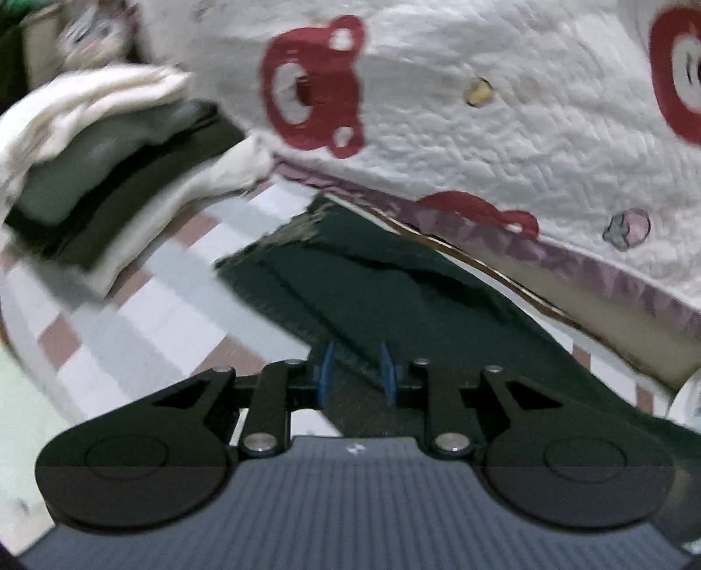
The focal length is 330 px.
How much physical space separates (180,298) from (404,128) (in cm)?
37.7

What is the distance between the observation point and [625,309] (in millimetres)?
403

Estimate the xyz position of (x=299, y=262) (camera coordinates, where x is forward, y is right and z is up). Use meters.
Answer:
(0.418, -0.071, 0.014)

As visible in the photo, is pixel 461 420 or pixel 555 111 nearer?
pixel 461 420

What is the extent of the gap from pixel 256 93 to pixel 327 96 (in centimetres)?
15.1

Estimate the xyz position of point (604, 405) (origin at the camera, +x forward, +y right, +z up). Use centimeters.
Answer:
(34.9, 36.6, -19.4)

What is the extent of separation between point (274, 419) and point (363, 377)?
0.280 m

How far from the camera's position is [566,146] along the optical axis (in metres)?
0.339

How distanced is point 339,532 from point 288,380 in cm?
6.0

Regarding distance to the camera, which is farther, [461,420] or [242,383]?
[242,383]

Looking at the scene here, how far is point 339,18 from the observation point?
37.0cm

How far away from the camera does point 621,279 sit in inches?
14.84

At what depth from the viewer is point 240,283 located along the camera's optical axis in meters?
0.379

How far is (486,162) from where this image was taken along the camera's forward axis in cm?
40.9

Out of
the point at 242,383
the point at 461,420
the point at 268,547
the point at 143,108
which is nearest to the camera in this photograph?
the point at 268,547

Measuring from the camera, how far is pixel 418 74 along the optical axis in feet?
1.243

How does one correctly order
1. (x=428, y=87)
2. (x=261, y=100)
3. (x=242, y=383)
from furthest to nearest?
1. (x=261, y=100)
2. (x=428, y=87)
3. (x=242, y=383)

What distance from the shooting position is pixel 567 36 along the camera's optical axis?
257mm

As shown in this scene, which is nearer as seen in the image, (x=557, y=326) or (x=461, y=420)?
(x=461, y=420)

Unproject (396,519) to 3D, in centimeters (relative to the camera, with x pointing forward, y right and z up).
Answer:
(4.0, 0.6, -3.8)

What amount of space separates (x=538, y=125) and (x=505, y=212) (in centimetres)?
13.8

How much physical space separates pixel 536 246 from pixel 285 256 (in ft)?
1.189

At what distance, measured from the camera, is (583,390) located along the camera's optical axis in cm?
36.3
